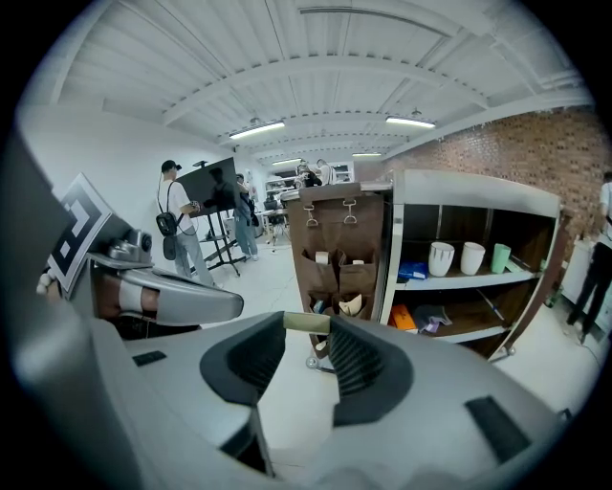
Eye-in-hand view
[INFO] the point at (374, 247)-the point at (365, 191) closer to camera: The point at (365, 191).
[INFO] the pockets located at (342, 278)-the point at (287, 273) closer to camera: The pockets located at (342, 278).
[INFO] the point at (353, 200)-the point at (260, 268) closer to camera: The point at (353, 200).
